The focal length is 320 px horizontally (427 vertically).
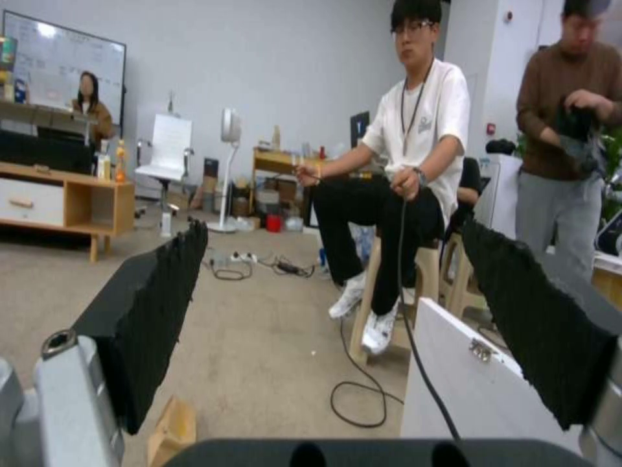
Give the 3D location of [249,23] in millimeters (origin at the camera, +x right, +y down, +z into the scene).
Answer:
(-1004, -2505, 5002)

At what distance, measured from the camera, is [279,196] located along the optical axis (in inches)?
182.09

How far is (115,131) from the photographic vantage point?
4724 mm

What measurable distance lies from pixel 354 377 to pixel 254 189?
11.703 ft

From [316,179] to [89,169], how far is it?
5.522 ft

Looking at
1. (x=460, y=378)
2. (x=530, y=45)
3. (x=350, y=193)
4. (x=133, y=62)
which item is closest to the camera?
(x=460, y=378)

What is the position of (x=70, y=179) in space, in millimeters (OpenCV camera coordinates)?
(-1510, -250, 1957)

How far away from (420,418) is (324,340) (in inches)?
36.21

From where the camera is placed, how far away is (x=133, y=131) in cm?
488.1

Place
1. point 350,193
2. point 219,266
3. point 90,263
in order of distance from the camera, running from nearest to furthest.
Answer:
1. point 350,193
2. point 90,263
3. point 219,266

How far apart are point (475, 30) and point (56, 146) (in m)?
4.83

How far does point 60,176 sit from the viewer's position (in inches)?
76.87

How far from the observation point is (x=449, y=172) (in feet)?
4.57

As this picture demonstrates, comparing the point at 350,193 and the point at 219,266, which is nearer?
the point at 350,193

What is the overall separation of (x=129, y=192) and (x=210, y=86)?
3.20m

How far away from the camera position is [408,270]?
4.074ft

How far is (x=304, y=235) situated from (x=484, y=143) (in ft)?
8.06

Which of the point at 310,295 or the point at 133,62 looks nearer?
the point at 310,295

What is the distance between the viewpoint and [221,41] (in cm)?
495.9

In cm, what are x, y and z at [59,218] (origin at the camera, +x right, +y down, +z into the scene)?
(-158.3, -7.1, 196.1)

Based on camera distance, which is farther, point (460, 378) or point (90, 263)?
point (90, 263)

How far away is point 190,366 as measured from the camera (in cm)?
121.3

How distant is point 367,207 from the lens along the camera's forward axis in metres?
1.60
